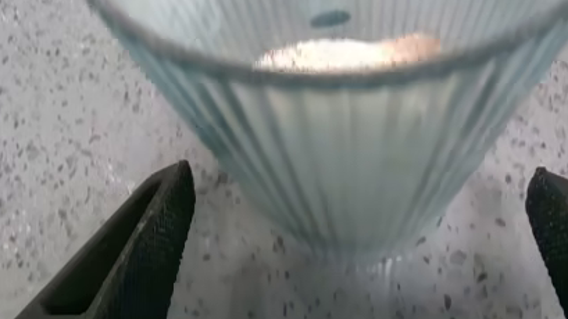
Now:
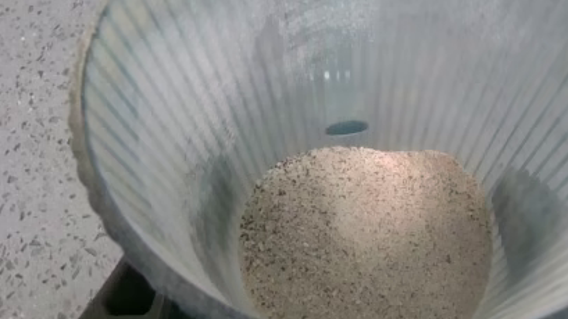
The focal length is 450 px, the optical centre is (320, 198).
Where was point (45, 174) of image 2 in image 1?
[35, 84]
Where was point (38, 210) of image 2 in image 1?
[31, 118]
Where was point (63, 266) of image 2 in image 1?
[60, 168]
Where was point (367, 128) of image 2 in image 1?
[349, 18]
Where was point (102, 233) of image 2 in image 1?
[95, 136]
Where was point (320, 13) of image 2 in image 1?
out of view
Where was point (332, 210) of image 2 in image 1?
hidden
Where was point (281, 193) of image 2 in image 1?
hidden
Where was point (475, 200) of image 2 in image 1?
hidden
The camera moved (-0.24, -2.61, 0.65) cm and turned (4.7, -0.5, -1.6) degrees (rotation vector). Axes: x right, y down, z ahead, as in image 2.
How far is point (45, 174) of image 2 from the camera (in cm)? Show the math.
Same point in image 1: (35, 84)
Lens distortion: small
Corrected for the turn = (35, 84) rotated by (-4.7, 0.5, 1.6) degrees = (48, 115)
Parallax in y = 115 − 174 = -59 px
Pixels from centre = 115 − 198 = -83 px
Depth = (focal length × move down − pixels from centre × move ahead) ÷ parallax = (450 × (-2.61) − (-83) × 0.65) ÷ (-59) = (-1174.5 − (-53.95)) ÷ (-59) = -1120.55 ÷ (-59) = 19.0 cm
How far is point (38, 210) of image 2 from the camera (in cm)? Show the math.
Same point in image 1: (31, 118)
Lens distortion: small
Corrected for the turn = (31, 118) rotated by (-4.7, 0.5, 1.6) degrees = (42, 148)
Parallax in y = 148 − 210 = -62 px
Pixels from centre = 148 − 198 = -50 px
Depth = (focal length × move down − pixels from centre × move ahead) ÷ parallax = (450 × (-2.61) − (-50) × 0.65) ÷ (-62) = (-1174.5 − (-32.5)) ÷ (-62) = -1142 ÷ (-62) = 18.4 cm
